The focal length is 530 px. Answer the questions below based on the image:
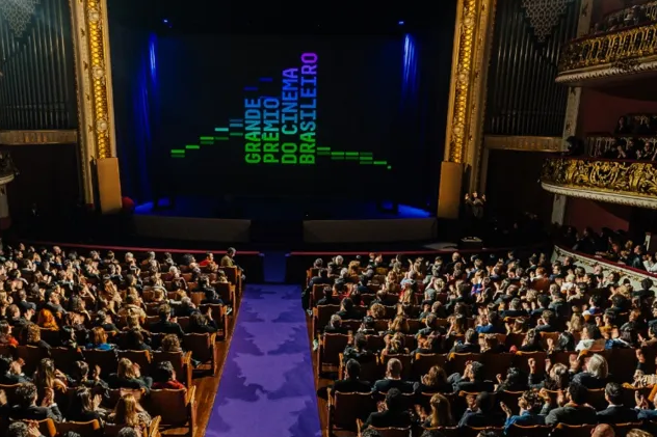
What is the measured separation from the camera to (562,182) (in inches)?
529

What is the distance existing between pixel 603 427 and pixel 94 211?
48.7 ft

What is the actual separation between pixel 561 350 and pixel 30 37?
1587 cm

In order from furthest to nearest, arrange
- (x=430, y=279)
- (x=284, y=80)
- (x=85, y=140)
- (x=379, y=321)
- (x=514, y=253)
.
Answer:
(x=284, y=80)
(x=85, y=140)
(x=514, y=253)
(x=430, y=279)
(x=379, y=321)

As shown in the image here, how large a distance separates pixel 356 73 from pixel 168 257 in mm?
11159

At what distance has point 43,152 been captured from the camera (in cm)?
1576

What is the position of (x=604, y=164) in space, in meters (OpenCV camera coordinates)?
(5.92, -1.14, 12.25)

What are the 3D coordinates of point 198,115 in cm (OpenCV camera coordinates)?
(-466, -361, 1859)

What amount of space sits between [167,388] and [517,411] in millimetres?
3593

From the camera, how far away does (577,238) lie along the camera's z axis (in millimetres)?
13898

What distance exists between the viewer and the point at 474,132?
16749mm

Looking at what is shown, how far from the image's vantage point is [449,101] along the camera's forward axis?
16.9 meters

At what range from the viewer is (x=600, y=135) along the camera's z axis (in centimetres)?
1395

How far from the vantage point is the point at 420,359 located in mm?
6275

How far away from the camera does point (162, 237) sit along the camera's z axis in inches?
583

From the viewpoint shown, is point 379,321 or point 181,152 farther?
point 181,152

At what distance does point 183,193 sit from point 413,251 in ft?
32.1

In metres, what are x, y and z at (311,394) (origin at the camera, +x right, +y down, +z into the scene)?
(-0.24, 2.31, 6.84)

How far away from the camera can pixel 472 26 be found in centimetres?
1636

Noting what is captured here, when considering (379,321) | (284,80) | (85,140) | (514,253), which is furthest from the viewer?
(284,80)

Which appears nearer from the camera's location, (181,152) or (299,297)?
(299,297)

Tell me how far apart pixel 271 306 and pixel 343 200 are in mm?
9675

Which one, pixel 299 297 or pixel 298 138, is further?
pixel 298 138
